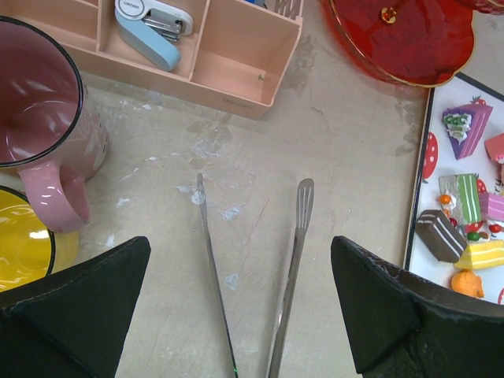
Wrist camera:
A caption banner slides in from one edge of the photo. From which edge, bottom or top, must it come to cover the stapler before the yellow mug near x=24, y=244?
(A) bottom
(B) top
B
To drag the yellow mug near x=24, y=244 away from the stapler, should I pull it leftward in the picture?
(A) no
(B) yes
B
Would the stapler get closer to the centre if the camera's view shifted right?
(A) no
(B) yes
A
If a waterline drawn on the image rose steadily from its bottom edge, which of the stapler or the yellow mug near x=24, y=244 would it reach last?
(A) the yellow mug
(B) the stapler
B
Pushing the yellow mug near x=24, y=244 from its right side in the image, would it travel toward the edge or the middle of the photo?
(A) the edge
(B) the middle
A
